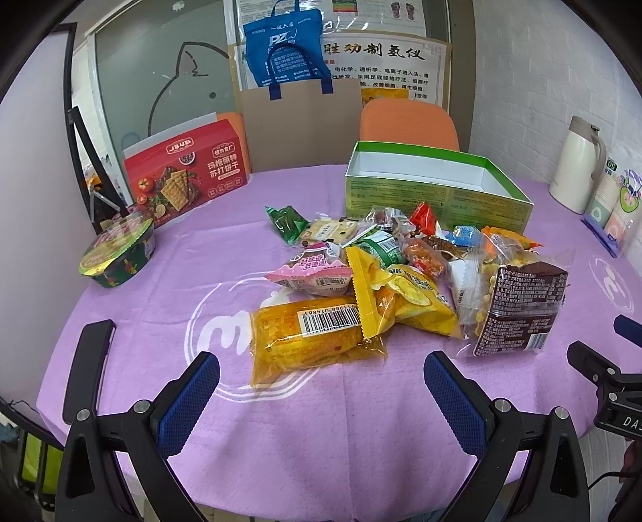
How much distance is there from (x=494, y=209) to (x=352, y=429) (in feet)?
1.05

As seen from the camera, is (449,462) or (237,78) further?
(237,78)

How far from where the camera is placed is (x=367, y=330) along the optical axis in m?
0.16

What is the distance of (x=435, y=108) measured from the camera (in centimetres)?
63.4

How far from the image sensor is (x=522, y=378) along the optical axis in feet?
0.52

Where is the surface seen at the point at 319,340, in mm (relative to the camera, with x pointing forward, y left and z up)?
(170, 2, -41)

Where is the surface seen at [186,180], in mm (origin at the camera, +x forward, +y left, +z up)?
(390, 259, 192)

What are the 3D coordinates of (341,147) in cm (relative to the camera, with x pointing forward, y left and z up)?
(80.3, -6.8, 49.0)

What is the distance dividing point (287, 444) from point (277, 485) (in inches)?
1.32

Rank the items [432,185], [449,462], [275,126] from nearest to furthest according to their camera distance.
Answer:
[449,462] → [432,185] → [275,126]

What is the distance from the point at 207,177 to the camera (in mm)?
416

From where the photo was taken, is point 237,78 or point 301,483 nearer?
point 301,483

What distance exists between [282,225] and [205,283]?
12.2 cm

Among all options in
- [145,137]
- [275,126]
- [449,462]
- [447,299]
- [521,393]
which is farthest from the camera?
[145,137]

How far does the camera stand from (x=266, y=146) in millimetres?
777

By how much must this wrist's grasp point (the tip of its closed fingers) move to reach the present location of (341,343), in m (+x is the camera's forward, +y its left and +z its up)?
(0.049, -0.014, -0.011)

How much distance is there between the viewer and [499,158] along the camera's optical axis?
75.1 centimetres

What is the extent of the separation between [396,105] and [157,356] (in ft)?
2.92

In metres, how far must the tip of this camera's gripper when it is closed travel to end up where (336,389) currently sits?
0.07

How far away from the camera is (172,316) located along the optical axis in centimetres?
24.0

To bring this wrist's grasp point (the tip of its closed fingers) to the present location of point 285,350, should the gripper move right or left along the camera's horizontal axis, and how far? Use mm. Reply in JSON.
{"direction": "left", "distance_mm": 26}

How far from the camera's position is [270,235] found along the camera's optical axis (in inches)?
13.04

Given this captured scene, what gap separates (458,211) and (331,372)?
26.4cm

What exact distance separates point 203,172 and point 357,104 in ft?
2.04

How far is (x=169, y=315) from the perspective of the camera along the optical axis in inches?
9.50

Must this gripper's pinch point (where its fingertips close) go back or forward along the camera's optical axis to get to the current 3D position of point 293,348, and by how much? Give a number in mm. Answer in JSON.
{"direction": "forward", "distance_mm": 37}

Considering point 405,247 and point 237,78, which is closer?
point 405,247
